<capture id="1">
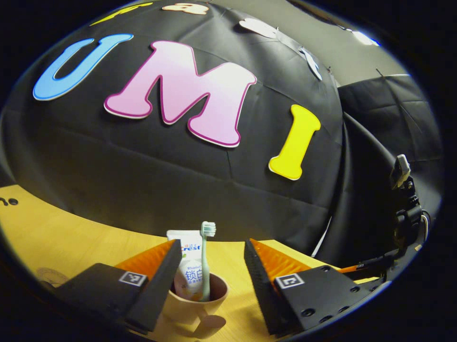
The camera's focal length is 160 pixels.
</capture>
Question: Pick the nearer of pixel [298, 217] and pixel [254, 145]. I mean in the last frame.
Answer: It looks like pixel [254, 145] is nearer.

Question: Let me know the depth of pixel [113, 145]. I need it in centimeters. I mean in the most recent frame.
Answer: That's 27.7 cm.

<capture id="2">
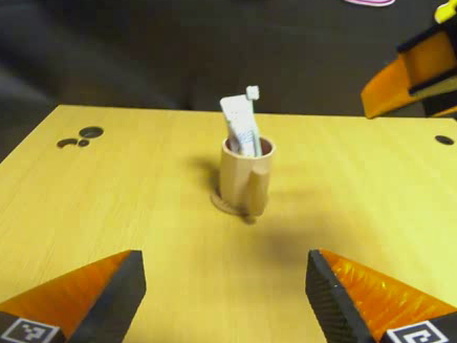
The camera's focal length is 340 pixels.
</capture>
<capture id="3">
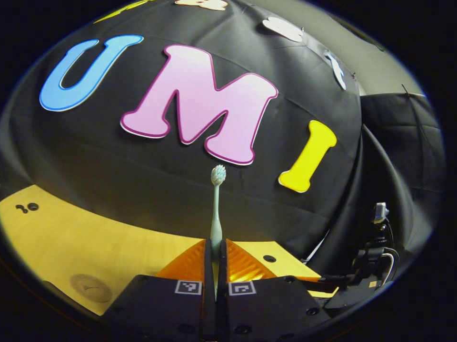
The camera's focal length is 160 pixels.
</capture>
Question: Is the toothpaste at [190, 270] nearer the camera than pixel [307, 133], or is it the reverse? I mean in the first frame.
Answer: The toothpaste at [190, 270].

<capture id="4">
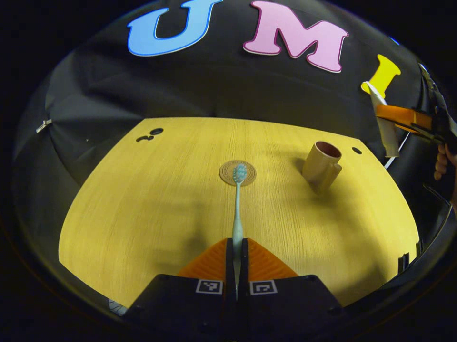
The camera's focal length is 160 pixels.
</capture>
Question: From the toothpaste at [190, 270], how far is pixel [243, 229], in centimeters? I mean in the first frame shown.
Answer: Just about 38.1 cm.

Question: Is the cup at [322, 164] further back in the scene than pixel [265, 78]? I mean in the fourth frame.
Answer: Nope

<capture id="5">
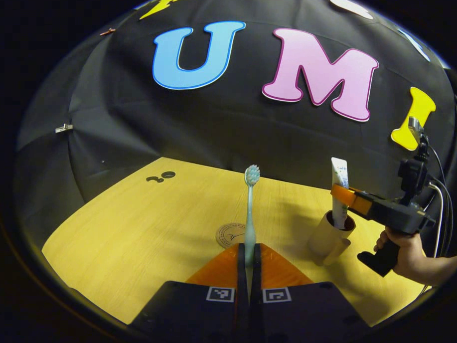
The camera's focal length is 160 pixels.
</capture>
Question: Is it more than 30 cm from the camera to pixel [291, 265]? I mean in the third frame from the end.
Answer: Yep

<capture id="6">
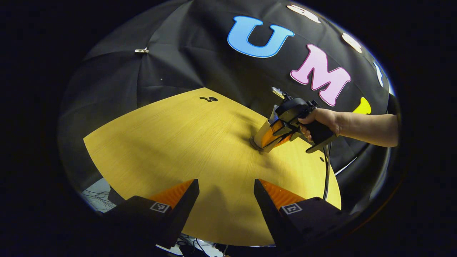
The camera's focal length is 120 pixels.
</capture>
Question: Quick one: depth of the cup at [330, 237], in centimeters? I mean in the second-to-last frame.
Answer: The camera is 24.1 cm from the cup at [330, 237].

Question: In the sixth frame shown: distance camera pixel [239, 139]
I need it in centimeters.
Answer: Looks like 40.8 cm.

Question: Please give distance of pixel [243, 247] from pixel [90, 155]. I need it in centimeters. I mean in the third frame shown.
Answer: About 62.3 cm apart.

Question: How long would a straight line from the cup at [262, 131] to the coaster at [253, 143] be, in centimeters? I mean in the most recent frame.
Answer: Approximately 6.5 cm.

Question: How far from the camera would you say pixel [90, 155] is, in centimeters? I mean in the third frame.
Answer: Approximately 27.5 cm.

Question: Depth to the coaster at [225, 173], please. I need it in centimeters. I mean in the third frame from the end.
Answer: Somewhere near 36.2 cm.

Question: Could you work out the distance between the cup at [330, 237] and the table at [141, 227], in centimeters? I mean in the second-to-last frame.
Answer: The distance is about 41.0 cm.

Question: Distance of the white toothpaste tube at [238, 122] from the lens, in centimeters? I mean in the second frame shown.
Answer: The white toothpaste tube at [238, 122] sits about 42.5 cm away.

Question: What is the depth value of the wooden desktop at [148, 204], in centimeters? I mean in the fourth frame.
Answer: Approximately 27.8 cm.

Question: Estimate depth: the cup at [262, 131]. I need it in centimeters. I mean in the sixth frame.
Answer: It's roughly 37.4 cm from the lens.

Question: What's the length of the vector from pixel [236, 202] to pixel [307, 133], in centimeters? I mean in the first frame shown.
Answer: Straight line: 41.5 cm.

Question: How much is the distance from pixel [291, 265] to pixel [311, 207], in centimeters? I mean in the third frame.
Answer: About 30.9 cm apart.

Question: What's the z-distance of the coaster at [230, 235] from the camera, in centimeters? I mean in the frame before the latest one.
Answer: 33.5 cm.

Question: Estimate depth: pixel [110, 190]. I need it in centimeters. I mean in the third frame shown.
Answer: Roughly 33.3 cm from the viewpoint.

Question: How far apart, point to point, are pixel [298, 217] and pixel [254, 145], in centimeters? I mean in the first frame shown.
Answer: Approximately 42.0 cm.

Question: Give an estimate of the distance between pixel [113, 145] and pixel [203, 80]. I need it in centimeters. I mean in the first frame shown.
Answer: Looks like 29.5 cm.

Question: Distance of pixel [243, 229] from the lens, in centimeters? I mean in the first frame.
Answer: It's 49.3 cm away.

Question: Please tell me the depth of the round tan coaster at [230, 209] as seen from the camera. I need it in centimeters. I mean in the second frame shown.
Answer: I'd say 50.3 cm.

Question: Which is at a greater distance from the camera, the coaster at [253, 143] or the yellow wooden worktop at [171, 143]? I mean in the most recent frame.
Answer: I'd go with the coaster.

